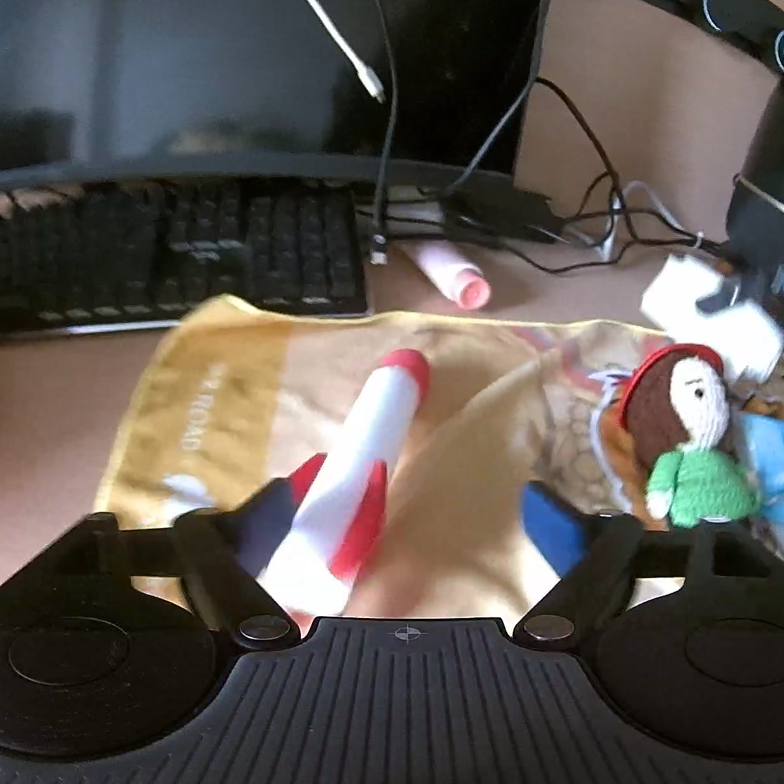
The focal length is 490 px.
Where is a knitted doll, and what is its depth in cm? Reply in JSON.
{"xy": [690, 436], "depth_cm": 22.6}
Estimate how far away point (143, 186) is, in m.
0.327
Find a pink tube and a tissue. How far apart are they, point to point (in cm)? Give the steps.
Pink tube: at (457, 278), depth ~ 35.4 cm
Tissue: at (709, 313), depth ~ 29.9 cm
Gap across the image ~ 18.3 cm
Depth gap = 35.4 - 29.9 = 5.5 cm
Straight-line distance = sqrt(gap across the image**2 + depth gap**2) = sqrt(18.3**2 + 5.5**2) = 19.1 cm
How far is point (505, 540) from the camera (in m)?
0.218
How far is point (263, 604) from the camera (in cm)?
6.7
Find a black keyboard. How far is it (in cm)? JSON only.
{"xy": [147, 255], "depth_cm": 29.5}
